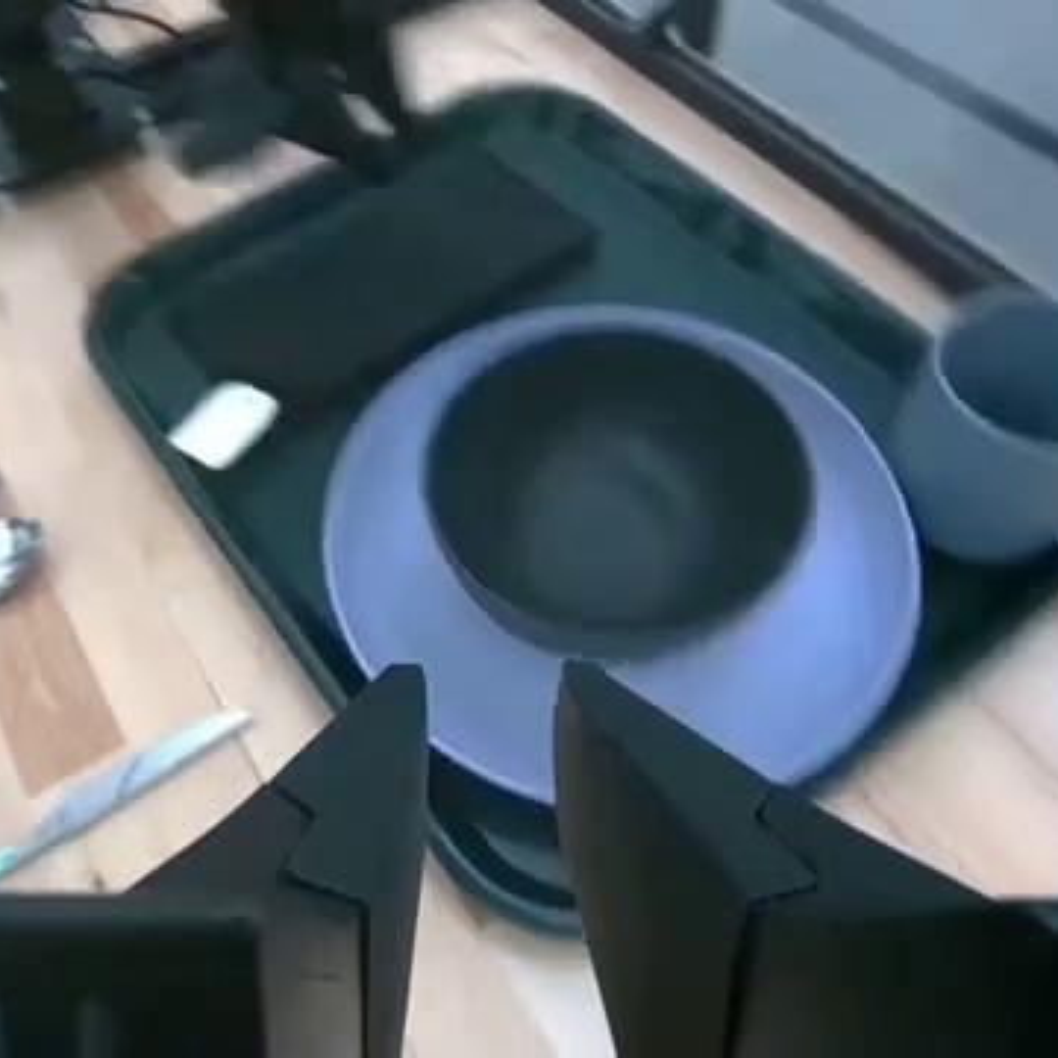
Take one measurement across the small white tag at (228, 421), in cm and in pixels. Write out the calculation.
Actual size: about 4.8 cm
Edge pixels: (194, 456), (258, 392)
Apparent size = sqrt((258 - 194)^2 + (456 - 392)^2) = 91 px
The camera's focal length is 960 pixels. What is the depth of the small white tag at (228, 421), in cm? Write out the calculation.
Depth = focal length * actual size / apparent size = 960 * 4.8 / 91 = 50.6 cm
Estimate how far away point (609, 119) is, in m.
0.587
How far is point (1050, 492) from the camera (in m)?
0.367
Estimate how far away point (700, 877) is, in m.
0.066
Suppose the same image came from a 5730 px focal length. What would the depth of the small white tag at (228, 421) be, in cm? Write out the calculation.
Depth = focal length * actual size / apparent size = 5730 * 4.8 / 91 = 302.2 cm
